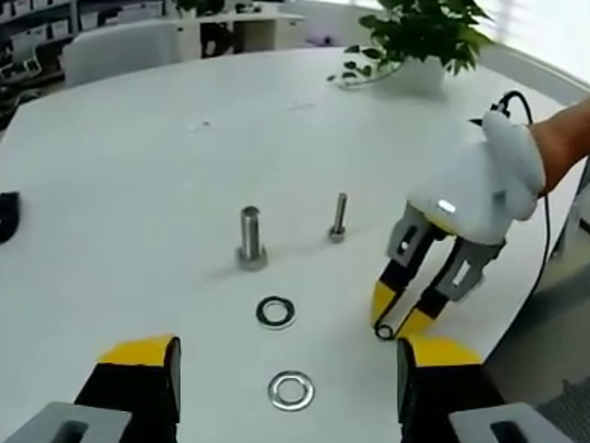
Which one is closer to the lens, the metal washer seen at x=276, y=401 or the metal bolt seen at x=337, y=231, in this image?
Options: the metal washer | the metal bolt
the metal washer
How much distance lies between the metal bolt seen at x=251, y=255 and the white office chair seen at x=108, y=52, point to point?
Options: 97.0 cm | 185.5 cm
97.0 cm
